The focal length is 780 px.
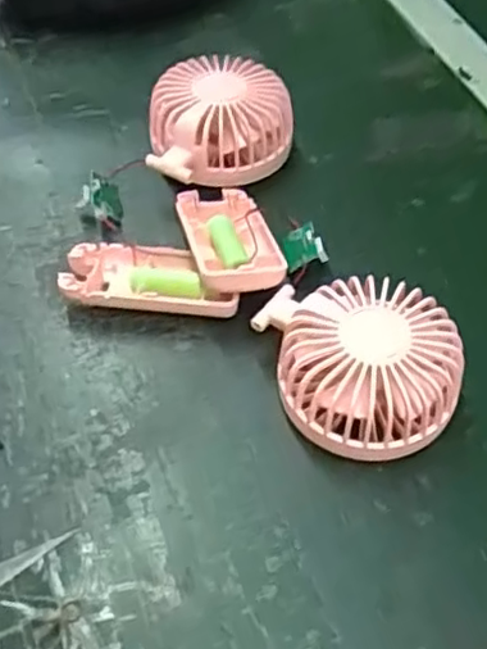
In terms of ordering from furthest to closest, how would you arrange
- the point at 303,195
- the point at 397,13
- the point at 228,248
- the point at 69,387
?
the point at 397,13, the point at 303,195, the point at 228,248, the point at 69,387

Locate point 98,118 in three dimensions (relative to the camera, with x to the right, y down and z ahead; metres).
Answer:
(-0.096, -0.136, 0.528)

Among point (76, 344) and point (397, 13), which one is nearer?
point (76, 344)

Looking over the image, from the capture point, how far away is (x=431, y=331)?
1.197ft

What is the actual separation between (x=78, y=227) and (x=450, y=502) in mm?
261

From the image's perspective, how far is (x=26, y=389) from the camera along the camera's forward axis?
401 millimetres

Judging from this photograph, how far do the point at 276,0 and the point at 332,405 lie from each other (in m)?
0.400

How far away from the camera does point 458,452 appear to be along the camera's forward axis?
1.228 feet

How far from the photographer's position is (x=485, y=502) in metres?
0.360

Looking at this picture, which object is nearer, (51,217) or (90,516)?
(90,516)

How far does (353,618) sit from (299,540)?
41mm

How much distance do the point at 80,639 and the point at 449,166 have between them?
358 mm

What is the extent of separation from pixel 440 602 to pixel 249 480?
0.102 meters

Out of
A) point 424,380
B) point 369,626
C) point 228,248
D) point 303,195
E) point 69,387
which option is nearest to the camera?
point 369,626

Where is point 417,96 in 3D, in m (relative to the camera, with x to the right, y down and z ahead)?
(0.123, -0.161, 0.551)

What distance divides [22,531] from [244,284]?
15.7cm

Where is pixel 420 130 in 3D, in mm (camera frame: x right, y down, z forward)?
(122, -133, 532)

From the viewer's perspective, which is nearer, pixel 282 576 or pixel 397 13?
pixel 282 576

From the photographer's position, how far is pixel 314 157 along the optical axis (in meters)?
0.511

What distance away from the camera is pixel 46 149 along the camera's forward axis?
0.507 meters

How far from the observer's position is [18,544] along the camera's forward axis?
34.9cm

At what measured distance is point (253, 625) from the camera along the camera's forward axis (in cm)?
32.8

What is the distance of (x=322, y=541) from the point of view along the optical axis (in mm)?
348
